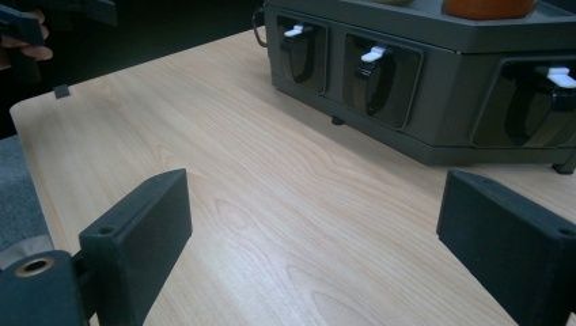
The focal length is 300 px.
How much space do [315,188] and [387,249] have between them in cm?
9.2

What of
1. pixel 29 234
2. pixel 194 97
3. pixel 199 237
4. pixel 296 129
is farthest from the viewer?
pixel 29 234

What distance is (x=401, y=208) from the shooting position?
0.895ft

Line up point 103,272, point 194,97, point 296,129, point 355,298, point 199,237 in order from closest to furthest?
point 103,272
point 355,298
point 199,237
point 296,129
point 194,97

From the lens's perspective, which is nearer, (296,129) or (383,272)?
(383,272)

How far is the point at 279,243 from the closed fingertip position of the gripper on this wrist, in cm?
15.4

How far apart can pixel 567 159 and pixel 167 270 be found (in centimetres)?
36.2

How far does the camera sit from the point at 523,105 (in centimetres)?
24.7

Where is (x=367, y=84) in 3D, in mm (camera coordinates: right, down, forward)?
(77, -75, 283)

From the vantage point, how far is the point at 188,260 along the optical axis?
248mm

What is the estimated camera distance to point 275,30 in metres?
0.392

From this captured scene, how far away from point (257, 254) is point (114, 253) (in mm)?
195

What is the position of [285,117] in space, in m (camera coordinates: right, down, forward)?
(-0.002, -0.063, 0.406)

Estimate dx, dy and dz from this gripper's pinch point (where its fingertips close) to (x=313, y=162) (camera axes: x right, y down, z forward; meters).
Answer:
(0.020, -0.008, 0.220)

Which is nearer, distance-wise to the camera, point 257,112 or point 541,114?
point 541,114

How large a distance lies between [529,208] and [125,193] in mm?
332

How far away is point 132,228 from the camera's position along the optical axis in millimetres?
65

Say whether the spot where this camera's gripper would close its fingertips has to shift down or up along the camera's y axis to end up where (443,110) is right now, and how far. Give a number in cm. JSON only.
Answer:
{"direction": "up", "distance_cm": 5.4}

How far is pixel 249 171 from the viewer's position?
326mm

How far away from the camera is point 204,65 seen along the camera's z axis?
56.5cm

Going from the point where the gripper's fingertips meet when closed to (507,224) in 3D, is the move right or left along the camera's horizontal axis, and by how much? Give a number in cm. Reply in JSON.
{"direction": "right", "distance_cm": 4.5}

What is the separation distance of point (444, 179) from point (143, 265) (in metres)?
0.299

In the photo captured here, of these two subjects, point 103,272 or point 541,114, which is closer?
point 103,272

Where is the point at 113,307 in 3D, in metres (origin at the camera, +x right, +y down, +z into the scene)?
(-0.037, 0.031, 0.063)

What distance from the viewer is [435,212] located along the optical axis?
26.7cm

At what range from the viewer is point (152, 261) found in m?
0.073

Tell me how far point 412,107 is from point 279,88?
0.755 feet
